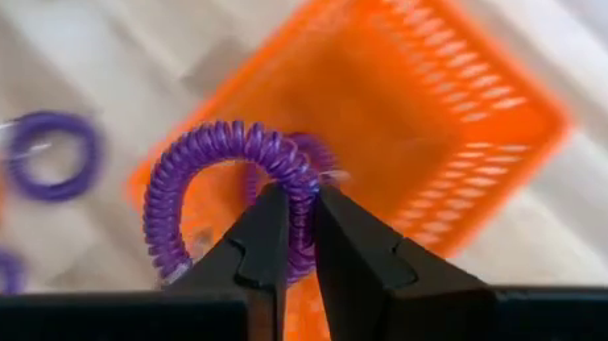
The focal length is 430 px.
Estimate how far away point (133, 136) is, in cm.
23.5
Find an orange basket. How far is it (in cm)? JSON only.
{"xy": [383, 75], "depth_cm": 23.2}
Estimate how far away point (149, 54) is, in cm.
24.0
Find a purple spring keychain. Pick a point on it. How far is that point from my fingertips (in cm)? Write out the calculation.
Where the fingertips would meet: pixel (305, 199), depth ≈ 10.9 cm
Purple spring keychain: pixel (40, 124), depth ≈ 23.4 cm
Forward = object depth - fingertip depth = 23.4 - 10.9 = 12.5 cm
Right of the fingertips ≈ -13.3 cm
Down from the fingertips ≈ -2.0 cm
Distance = √(forward² + right² + down²) = √(12.5² + (-13.3)² + (-2.0)²) = 18.4 cm
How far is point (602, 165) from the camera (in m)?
0.227
